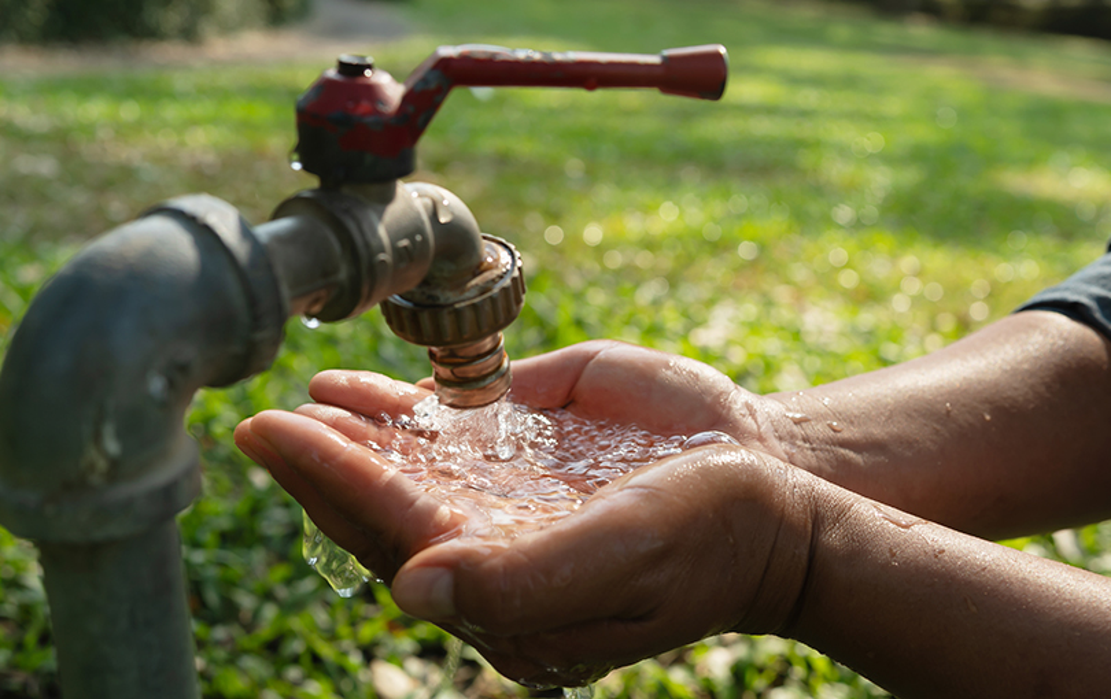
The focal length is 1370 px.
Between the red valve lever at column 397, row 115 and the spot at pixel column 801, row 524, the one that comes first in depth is the red valve lever at column 397, row 115.
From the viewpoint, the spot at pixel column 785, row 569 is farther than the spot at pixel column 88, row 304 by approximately 12 centimeters.
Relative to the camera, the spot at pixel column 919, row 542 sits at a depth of 40 centimeters.
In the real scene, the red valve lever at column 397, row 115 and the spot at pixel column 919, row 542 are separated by 20 centimeters, point to point.
